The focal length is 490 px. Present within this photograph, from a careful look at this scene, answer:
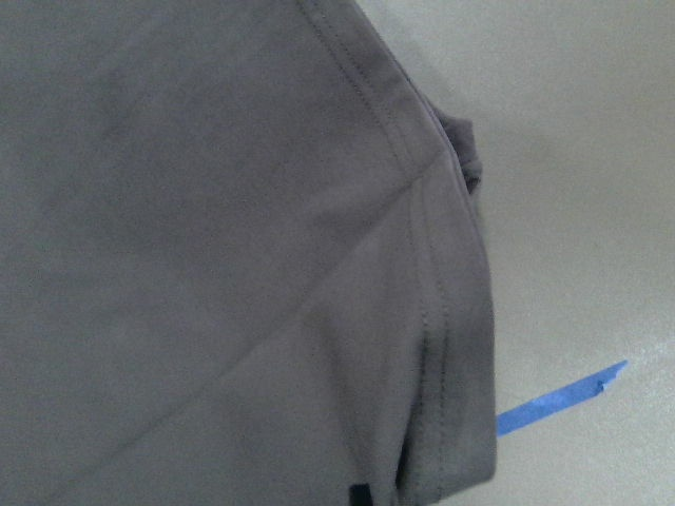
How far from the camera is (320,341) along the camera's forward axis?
0.220m

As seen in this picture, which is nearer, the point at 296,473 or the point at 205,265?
the point at 296,473

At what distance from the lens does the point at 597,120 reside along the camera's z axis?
0.213m

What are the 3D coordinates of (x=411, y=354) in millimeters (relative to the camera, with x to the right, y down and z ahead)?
(29, 42, 196)

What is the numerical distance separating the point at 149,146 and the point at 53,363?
0.411ft

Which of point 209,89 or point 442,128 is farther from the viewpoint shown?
point 209,89

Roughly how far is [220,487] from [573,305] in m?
0.184

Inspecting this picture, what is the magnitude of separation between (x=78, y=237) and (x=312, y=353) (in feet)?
0.452

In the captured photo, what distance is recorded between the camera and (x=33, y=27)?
0.840 feet

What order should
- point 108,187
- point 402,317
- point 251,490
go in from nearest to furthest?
point 402,317 → point 251,490 → point 108,187

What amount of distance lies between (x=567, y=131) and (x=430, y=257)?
84 millimetres

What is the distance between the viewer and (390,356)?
0.200 meters

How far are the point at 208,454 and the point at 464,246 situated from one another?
0.506 feet

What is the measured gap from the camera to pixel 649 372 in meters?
0.218

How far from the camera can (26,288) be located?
0.257 m

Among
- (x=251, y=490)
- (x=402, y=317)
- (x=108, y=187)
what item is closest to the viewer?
(x=402, y=317)

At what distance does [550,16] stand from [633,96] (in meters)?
0.050

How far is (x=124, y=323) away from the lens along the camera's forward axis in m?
0.250

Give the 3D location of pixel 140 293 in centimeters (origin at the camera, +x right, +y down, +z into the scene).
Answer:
(-10.1, 2.1, 24.8)

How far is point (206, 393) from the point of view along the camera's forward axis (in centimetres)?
23.3

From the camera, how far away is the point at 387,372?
0.652 ft

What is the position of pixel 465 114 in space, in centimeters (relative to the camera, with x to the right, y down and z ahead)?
(5.8, -6.2, 22.2)

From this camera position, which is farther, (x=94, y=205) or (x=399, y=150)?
(x=94, y=205)
